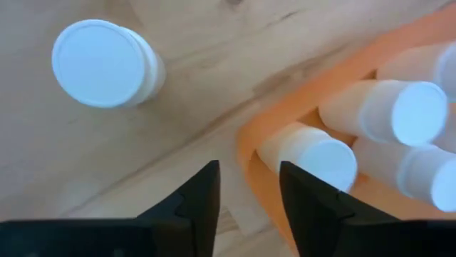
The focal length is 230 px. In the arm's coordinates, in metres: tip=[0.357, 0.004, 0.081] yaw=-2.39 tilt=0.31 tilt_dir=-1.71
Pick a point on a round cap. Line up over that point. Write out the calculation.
Round cap: pixel (98, 65)
Where the gripper would land: (220, 140)
Error right in the image ≈ -0.063 m
Error up in the image ≈ 0.048 m
Image right, in the arm's axes = (cos(yaw), sin(yaw)) = (cos(-2.39), sin(-2.39)) = (-0.731, -0.683)
Image up, in the arm's axes = (-sin(yaw), cos(yaw)) = (0.683, -0.731)
Move = error right × image right + error up × image up = -0.063 × (-0.731, -0.683) + 0.048 × (0.683, -0.731) = (0.079, 0.008) m
New position = tip + move = (0.357, 0.004) + (0.079, 0.008) = (0.436, 0.012) m
Length of the move = √(0.079² + 0.008²) = 0.079 m
Lined up before the move (within 0.02 m)? 0.079 ≥ 0.02, so no
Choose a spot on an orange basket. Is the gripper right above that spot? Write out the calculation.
Orange basket: pixel (432, 29)
Where the gripper would land: (220, 140)
Error right in the image ≈ 0.182 m
Error up in the image ≈ 0.090 m
Image right, in the arm's axes = (cos(yaw), sin(yaw)) = (cos(-2.39), sin(-2.39)) = (-0.731, -0.683)
Image up, in the arm's axes = (-sin(yaw), cos(yaw)) = (0.683, -0.731)
Move = error right × image right + error up × image up = 0.182 × (-0.731, -0.683) + 0.090 × (0.683, -0.731) = (-0.072, -0.190) m
New position = tip + move = (0.357, 0.004) + (-0.072, -0.190) = (0.285, -0.186) m
Length of the move = √((-0.072)² + (-0.190)²) = 0.203 m
Lined up (within 0.02 m)? 0.203 ≥ 0.02, so no
